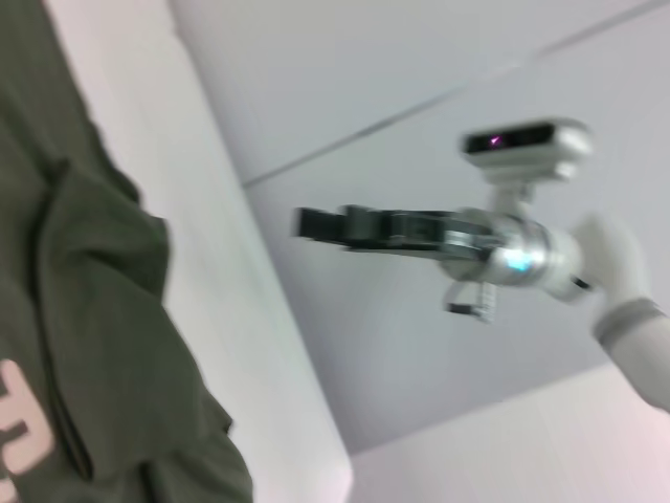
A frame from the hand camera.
Q: Which one is closer up, the surface at column 358, row 422 or the folded sleeve @ column 95, row 314?
A: folded sleeve @ column 95, row 314
Q: Can you estimate how far the surface at column 214, row 182 is from the folded sleeve @ column 95, row 314, in inches? Digits only.
A: 14.3
Q: What distance separates the surface at column 597, row 84 from the camera, in inches? Digits only.
A: 28.8
Q: distance the surface at column 622, row 137 and the surface at column 116, row 287
Measure in inches. Digits only.
A: 23.6
Q: Which is farther out, the surface at column 627, row 459 or the surface at column 116, row 287?
A: surface at column 627, row 459
Q: Tell me the distance from the viewpoint to the surface at column 214, row 182. Measure in inches. Digits only.
A: 27.6
Q: How far from the camera would you say the surface at column 486, row 123 is, in inches? Digits only.
A: 29.9
Q: How far away from the viewer does the surface at column 622, row 137 sit, in inches? Digits only.
A: 28.9
